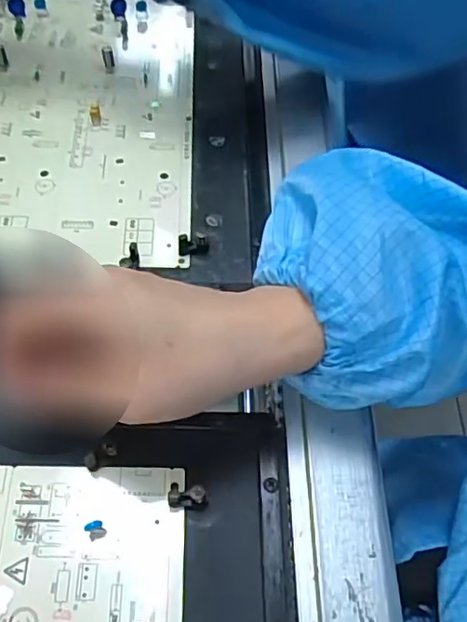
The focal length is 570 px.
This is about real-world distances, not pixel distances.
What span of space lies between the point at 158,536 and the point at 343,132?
0.502 metres

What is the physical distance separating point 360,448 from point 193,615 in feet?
0.388

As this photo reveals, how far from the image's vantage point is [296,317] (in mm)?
250

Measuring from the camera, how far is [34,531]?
266 millimetres

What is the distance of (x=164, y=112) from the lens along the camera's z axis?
1.432 ft

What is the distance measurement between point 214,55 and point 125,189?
143 mm

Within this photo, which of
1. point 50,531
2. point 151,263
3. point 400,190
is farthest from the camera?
point 151,263

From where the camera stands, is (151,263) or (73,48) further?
(73,48)

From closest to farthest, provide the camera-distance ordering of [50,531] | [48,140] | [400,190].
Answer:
[50,531] → [400,190] → [48,140]

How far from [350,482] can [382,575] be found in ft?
0.152

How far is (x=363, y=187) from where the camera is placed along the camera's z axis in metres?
0.271

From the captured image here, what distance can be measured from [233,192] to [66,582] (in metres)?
0.268

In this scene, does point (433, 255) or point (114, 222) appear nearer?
point (433, 255)

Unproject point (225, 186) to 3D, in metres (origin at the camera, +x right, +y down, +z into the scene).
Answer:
(-0.006, -0.084, 0.407)

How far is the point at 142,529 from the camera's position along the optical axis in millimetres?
272

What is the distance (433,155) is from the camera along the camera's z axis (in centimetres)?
67.7

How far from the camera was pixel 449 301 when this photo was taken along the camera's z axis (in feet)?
0.867

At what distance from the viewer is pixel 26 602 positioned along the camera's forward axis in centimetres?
24.8

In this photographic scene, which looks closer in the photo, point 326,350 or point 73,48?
point 326,350

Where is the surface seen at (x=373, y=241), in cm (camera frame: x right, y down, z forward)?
(5.8, -2.8, 24.7)

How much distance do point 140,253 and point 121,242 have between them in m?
0.014

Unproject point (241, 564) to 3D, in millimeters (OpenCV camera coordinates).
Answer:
(4, 124, 266)

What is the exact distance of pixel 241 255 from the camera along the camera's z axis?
1.217 feet
